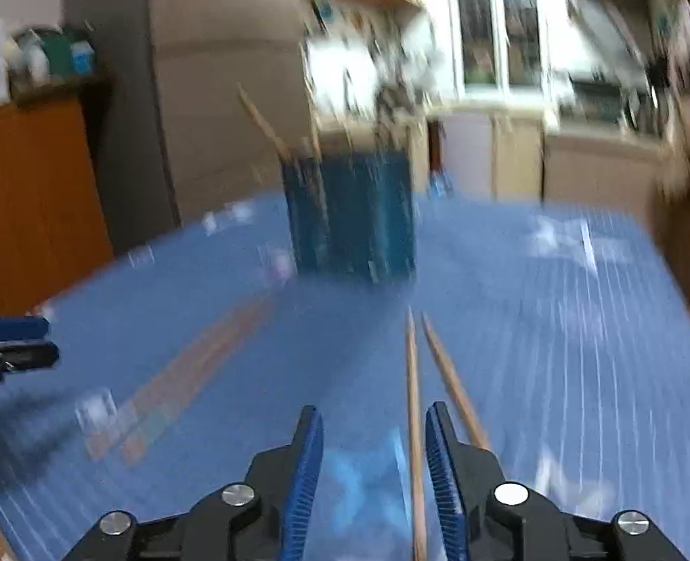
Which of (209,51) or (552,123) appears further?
(552,123)

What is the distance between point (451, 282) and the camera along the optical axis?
0.421 meters

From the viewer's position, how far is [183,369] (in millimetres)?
330

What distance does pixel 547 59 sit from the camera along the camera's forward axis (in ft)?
8.992

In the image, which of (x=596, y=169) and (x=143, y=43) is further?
(x=596, y=169)

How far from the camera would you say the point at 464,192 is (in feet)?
9.938

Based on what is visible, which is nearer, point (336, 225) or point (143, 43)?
point (336, 225)

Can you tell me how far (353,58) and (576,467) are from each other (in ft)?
9.866

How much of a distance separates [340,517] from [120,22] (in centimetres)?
117.9

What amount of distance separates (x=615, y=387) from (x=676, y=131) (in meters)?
1.224

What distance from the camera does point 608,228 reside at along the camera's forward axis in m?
0.531

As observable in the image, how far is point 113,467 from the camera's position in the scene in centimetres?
22.9

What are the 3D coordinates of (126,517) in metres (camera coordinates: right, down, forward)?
(-0.044, 0.046, 0.065)

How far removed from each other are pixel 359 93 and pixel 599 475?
119.57 inches

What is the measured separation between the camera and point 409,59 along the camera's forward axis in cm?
314.2

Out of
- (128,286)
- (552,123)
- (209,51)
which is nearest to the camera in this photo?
(128,286)

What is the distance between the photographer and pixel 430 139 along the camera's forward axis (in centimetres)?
291.5

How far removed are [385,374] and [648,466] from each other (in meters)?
0.193

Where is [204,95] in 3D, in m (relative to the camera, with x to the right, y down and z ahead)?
(-0.356, -0.467, 0.937)

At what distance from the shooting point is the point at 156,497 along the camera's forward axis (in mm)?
206

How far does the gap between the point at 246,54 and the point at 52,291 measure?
812 millimetres

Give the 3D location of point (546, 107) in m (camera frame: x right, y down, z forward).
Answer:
(1.496, -1.341, 2.712)

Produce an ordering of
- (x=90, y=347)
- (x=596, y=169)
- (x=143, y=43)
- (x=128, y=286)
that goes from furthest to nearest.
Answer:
1. (x=596, y=169)
2. (x=143, y=43)
3. (x=128, y=286)
4. (x=90, y=347)
